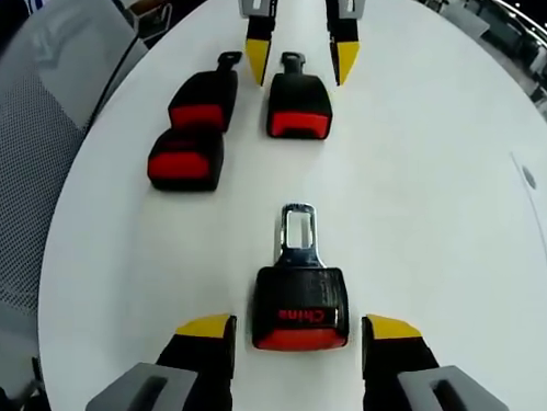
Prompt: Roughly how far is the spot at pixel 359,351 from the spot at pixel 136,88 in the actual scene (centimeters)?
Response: 35.1 cm

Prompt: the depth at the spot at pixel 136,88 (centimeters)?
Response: 23.0 cm

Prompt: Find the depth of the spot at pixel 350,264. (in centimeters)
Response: 14.8 cm

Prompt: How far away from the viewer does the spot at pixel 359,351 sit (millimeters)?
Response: 122 mm

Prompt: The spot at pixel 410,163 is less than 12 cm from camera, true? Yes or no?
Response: No

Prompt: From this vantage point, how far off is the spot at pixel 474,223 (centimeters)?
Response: 16.4 cm

